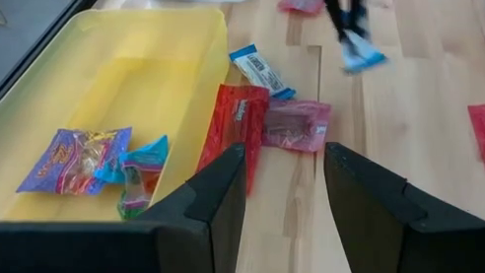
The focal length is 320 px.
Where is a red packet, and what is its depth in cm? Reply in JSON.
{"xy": [239, 120], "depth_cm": 30.3}
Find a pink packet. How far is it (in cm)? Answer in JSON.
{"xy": [296, 124], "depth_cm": 29.8}
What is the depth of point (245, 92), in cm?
32.1
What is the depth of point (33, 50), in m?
0.421
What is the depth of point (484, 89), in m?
0.304
